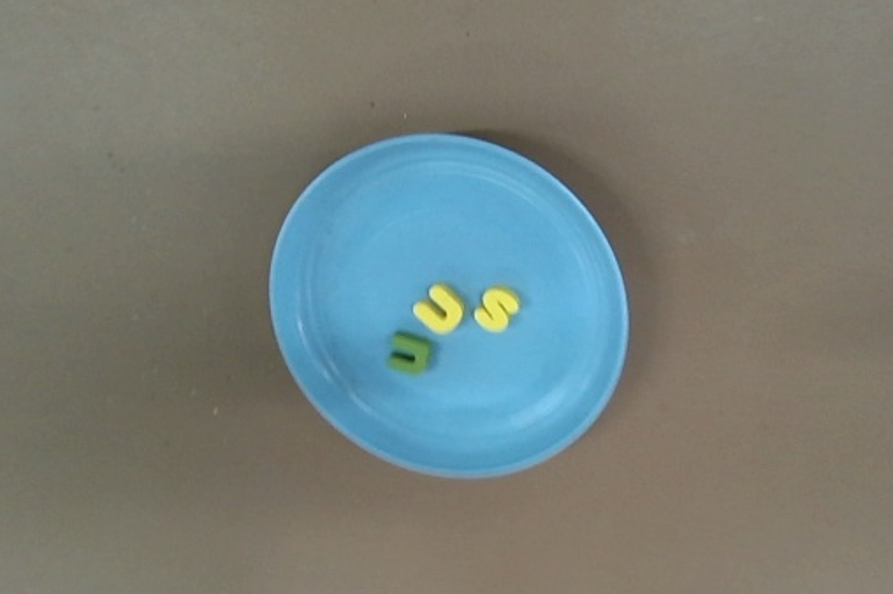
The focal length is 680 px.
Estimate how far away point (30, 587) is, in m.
0.561
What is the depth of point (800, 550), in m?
0.441
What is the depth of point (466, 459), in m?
0.419
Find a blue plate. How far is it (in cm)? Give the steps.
Pixel: (412, 213)
Edge pixels: (271, 306), (626, 306)
Span in the image = 626 - 271 = 355 px
Physical span ≈ 19.5 cm
Distance = focal length · physical span / span in the image = 680 · 19.5 / 355 = 37.4 cm
